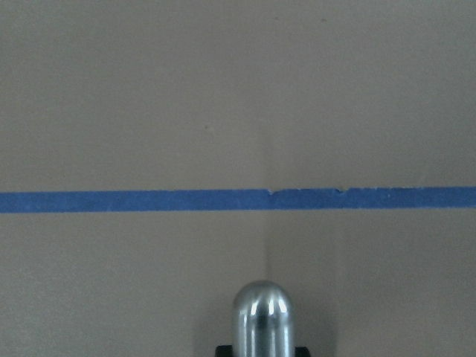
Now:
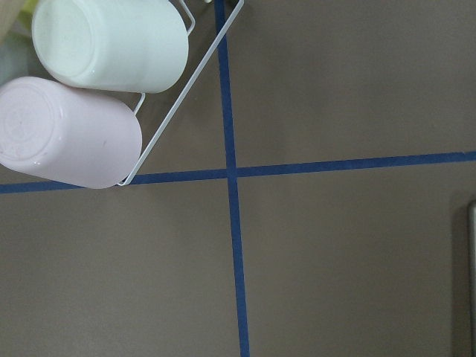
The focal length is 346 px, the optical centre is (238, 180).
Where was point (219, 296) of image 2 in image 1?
out of view
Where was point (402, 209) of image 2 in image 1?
[140, 302]
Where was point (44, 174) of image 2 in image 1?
out of view
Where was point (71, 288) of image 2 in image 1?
out of view
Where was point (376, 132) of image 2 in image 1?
[87, 135]
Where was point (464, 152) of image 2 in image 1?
[274, 189]
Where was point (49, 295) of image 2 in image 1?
out of view
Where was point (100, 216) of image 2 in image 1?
out of view
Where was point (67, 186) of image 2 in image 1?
out of view
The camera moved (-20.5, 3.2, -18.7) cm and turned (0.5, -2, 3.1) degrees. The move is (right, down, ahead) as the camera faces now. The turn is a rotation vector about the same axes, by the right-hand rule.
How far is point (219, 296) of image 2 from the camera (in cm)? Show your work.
In image 1: out of view, so can't triangulate
Depth by eye ≈ 36.7 cm
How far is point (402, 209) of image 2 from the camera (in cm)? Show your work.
In image 1: (140, 302)
Lens distortion: small
Corrected for the turn = (140, 302) rotated by (-0.5, 2, -3.1) degrees = (159, 309)
Shift in x = 159 - 402 = -243 px
Pixels from centre = 159 - 238 = -79 px
Depth = (focal length * move right - pixels from centre * move ahead) / shift = (346 * (-20.5) - (-79) * (-18.7)) / (-243) = (-7093 - 1477.3) / (-243) = -8570.3 / (-243) = 35.3 cm
